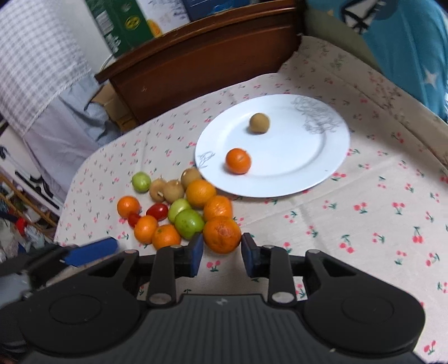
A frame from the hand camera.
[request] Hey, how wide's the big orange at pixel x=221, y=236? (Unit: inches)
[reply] 1.1 inches
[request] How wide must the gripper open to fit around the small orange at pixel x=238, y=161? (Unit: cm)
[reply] 3.0 centimeters
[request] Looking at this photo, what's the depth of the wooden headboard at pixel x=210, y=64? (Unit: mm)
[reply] 398 millimeters
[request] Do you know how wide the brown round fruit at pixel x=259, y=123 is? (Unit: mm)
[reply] 28 millimeters
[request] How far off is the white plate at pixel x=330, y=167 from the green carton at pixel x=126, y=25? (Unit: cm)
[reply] 45.5 centimeters
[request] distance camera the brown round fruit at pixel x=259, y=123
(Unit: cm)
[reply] 26.8 centimeters
